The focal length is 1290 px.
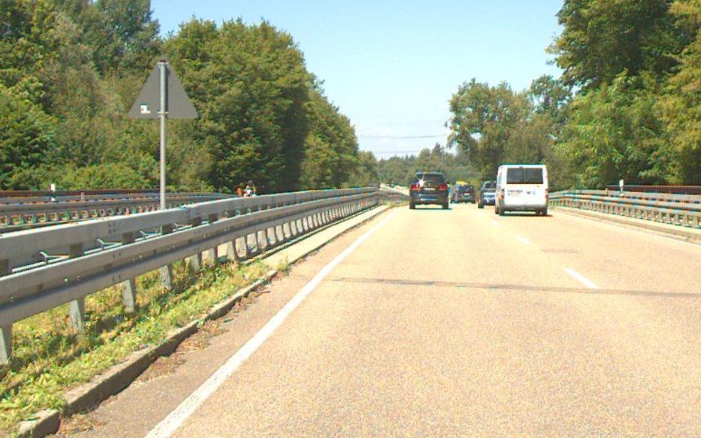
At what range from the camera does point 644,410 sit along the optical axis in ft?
25.4

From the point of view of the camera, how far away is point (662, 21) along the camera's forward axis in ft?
201

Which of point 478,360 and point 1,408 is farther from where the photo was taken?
point 478,360

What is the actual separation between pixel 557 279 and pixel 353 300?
11.0 ft

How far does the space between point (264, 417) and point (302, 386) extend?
110 cm

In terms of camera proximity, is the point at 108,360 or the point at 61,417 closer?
the point at 61,417

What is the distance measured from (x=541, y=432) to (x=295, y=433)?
4.45ft

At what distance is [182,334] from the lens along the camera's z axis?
11073 millimetres

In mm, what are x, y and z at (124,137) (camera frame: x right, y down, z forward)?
(-13156, -4558, 76523)

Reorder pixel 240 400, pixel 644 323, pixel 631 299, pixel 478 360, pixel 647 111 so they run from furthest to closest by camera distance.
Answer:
pixel 647 111
pixel 631 299
pixel 644 323
pixel 478 360
pixel 240 400

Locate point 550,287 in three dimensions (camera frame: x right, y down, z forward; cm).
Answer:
(239, 79, 1530)

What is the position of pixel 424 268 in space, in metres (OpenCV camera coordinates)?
(1.05, 0.67, 18.21)

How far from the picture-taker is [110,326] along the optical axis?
37.3 feet

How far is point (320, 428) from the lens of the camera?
7418 millimetres

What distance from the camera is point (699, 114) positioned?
49486 millimetres

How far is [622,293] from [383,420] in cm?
755

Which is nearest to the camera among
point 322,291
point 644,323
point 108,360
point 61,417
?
point 61,417

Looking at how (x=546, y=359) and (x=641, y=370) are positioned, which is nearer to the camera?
(x=641, y=370)

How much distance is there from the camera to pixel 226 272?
16.0 meters

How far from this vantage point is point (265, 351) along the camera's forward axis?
1060 centimetres

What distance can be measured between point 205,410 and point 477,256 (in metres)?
13.4

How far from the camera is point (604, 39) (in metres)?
62.0

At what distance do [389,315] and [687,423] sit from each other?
5.76 m
